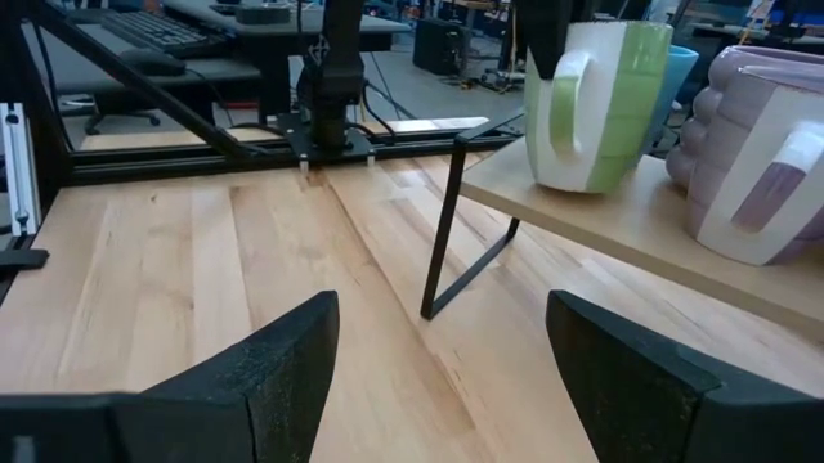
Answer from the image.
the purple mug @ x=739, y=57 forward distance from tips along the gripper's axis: 21.7 cm
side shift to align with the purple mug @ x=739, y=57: 22.0 cm to the right
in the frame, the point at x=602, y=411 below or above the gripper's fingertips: below
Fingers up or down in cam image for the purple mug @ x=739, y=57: up
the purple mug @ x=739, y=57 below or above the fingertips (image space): above
